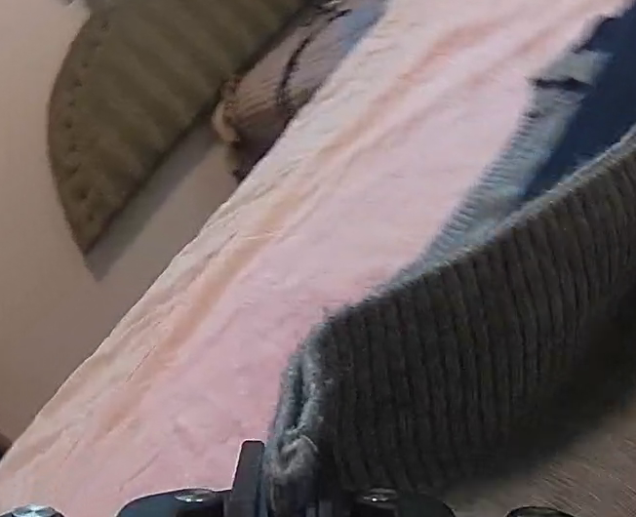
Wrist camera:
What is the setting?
It looks like a bedroom, with a pale pink cover spread over what seems to be a bed.
Give the 3D distance separating the spot at (184, 45) and the pink bed near (293, 219). [metres]
1.05 m
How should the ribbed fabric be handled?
Pinch its edge firmly but gently, and move it slowly so the knit doesn't stretch or snag.
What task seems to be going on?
The gripper seems to be holding a piece of clothing by its edge, perhaps to fold or move it.
Camera distance of the pink bed near (293, 219) (metres)?
0.56 m
